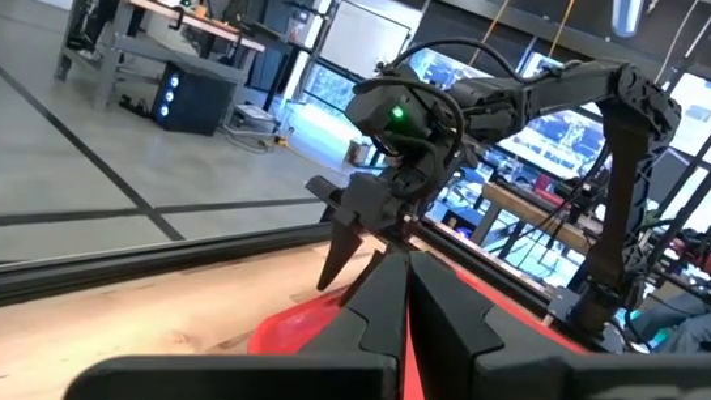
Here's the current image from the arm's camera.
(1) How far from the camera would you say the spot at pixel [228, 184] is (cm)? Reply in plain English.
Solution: From the viewpoint of this photo, the spot at pixel [228, 184] is 258.6 centimetres away.
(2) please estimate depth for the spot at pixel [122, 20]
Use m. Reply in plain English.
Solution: The estimated depth of the spot at pixel [122, 20] from the camera is 2.451 metres.
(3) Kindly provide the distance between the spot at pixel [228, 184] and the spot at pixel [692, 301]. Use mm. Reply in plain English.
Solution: distance from the spot at pixel [228, 184] to the spot at pixel [692, 301] is roughly 2464 millimetres
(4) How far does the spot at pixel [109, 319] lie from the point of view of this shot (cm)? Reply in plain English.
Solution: Relative to the camera, the spot at pixel [109, 319] sits at a depth of 30.6 centimetres.
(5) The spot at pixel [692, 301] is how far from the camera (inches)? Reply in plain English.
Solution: In camera coordinates, the spot at pixel [692, 301] has a depth of 72.9 inches.
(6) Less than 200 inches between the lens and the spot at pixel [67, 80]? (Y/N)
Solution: Y
